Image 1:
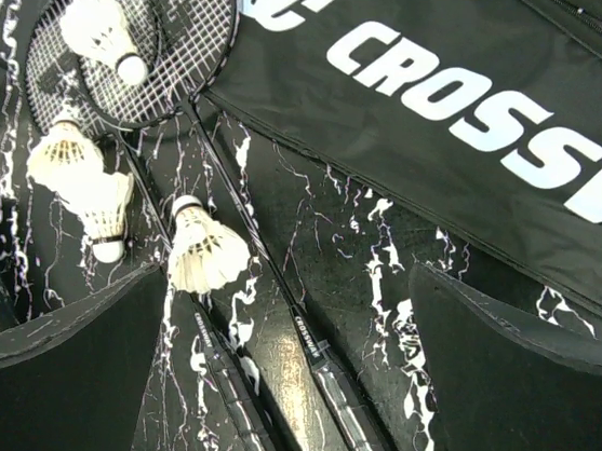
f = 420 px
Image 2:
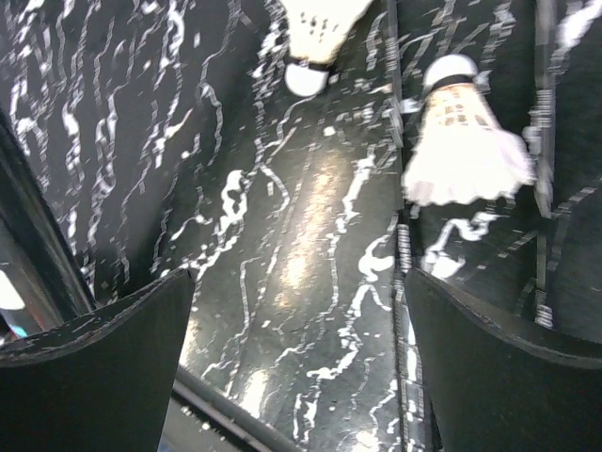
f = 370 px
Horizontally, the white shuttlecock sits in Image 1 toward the left.
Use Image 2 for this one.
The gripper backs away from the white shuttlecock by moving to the left.
